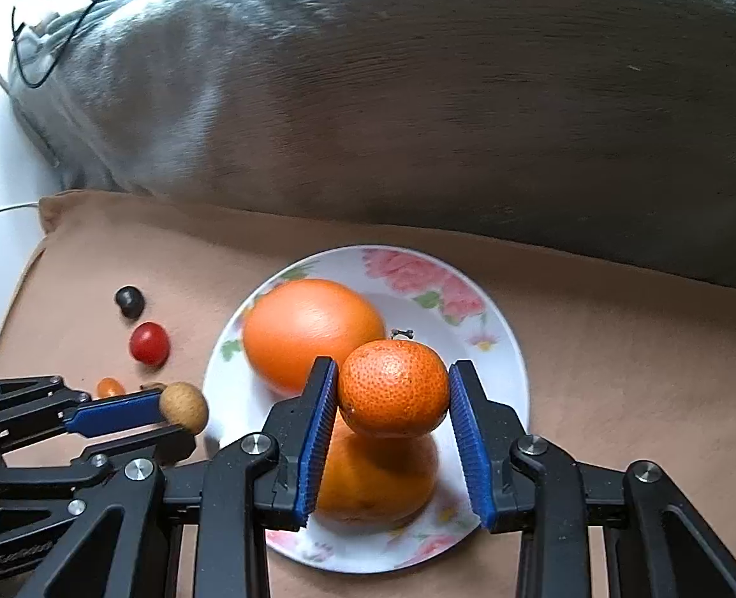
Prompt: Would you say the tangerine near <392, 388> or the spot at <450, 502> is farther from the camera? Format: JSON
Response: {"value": "spot at <450, 502>"}

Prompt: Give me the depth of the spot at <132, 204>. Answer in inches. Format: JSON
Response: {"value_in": 14.3}

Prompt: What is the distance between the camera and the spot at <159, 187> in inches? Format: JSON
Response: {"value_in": 10.9}

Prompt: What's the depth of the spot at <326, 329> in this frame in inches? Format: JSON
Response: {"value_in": 7.1}

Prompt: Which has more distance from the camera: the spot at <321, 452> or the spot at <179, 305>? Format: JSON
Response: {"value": "spot at <179, 305>"}

